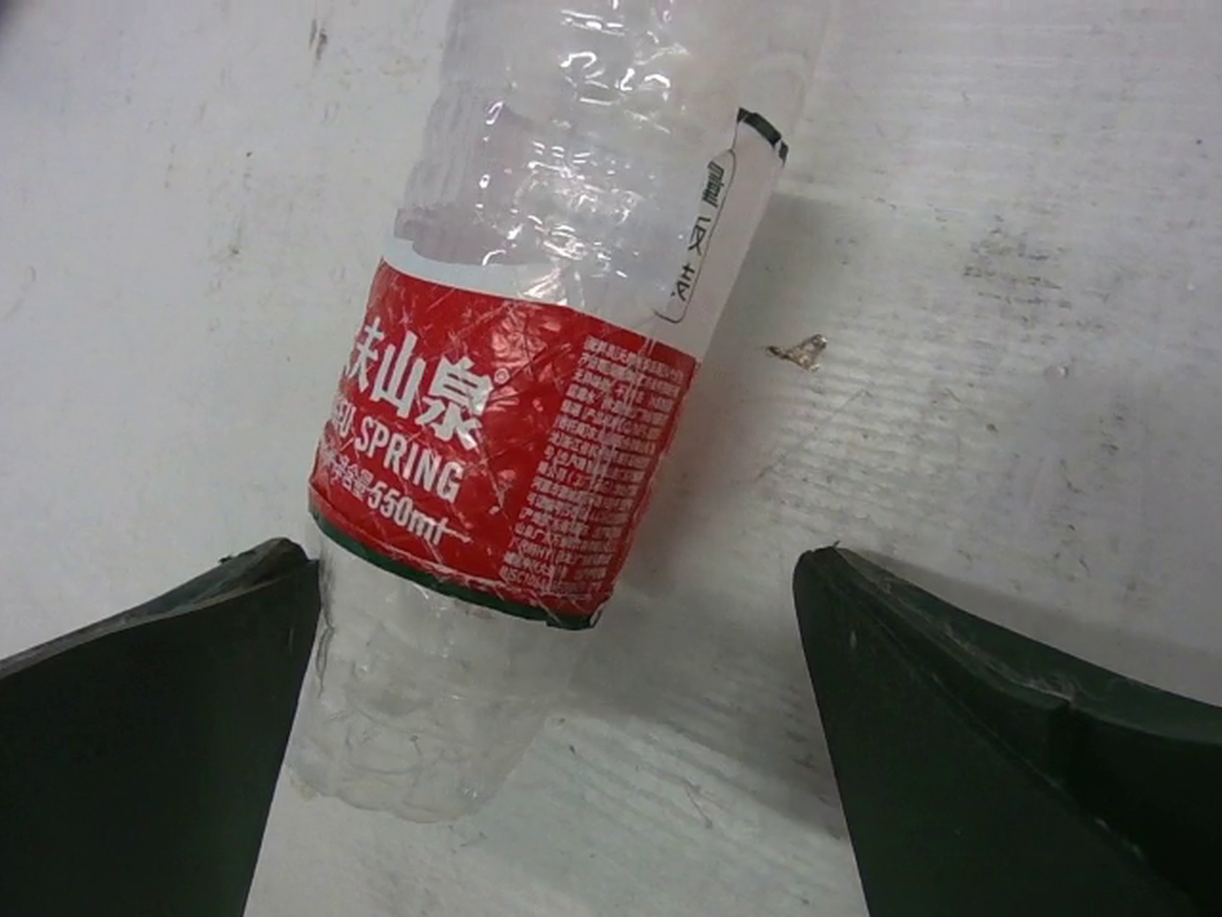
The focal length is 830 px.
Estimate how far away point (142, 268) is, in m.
0.245
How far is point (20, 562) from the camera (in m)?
0.271
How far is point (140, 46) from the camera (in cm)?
24.7
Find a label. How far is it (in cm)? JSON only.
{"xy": [499, 430], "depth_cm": 12.1}
